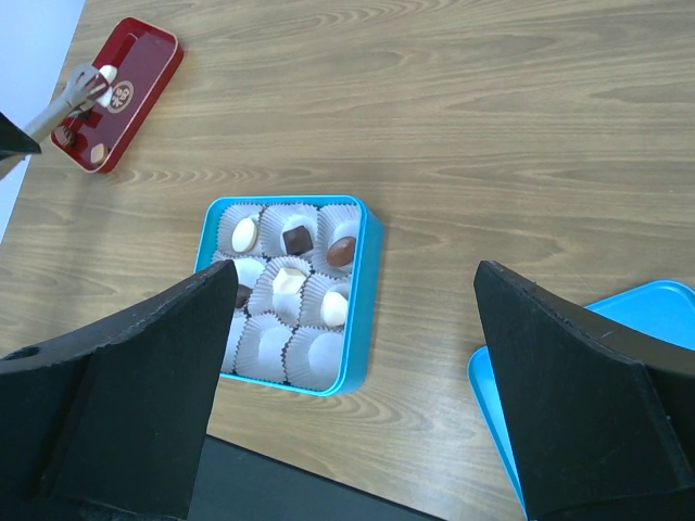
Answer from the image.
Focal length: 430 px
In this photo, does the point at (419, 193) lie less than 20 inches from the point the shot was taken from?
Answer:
Yes
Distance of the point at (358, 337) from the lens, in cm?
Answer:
About 39 centimetres from the camera.
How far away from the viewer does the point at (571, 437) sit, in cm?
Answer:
Maybe 9 centimetres.
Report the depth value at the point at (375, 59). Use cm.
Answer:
Maybe 49 centimetres.
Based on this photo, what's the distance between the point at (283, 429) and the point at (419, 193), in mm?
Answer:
Close to 277 millimetres.
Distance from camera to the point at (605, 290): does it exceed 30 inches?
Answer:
No
